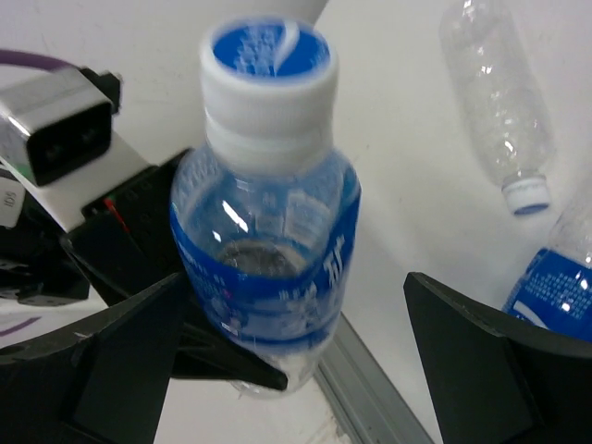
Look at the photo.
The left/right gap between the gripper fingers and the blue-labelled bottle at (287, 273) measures 0.3 cm left.
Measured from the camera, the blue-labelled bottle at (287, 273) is 13.3 cm away.
